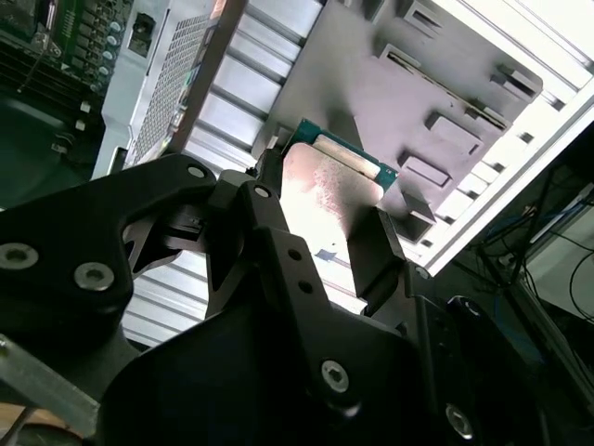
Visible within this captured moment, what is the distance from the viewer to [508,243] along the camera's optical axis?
1.357 meters

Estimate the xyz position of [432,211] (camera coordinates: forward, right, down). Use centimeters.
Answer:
(42.5, 15.9, -1.0)

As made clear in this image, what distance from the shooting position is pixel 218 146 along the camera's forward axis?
39.5 centimetres

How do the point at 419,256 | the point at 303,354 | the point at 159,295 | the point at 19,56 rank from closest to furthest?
the point at 303,354 < the point at 19,56 < the point at 419,256 < the point at 159,295

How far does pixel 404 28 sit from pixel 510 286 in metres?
1.066

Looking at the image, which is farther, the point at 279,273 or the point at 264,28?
the point at 264,28

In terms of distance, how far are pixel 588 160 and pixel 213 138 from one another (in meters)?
1.238

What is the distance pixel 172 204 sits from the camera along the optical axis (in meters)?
0.098

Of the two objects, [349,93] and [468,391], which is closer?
[468,391]

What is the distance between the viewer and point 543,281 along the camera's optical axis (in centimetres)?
139.1

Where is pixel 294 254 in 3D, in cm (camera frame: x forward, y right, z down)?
(9.1, 0.0, 0.8)

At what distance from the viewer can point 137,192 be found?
90 mm

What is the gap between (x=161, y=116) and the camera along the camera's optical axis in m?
0.284

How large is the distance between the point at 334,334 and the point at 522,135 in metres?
0.398

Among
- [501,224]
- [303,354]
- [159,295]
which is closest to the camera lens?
[303,354]

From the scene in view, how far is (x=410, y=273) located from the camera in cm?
11.8

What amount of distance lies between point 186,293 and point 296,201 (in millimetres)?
407

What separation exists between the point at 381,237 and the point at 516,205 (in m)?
1.451

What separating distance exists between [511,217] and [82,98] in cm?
144.4

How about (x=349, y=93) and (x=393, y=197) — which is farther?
(x=393, y=197)

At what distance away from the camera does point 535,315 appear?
3.569 feet

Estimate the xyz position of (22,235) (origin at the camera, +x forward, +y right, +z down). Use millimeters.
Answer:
(66, -49, 3)

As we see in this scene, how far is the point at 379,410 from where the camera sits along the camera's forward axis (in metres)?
0.069
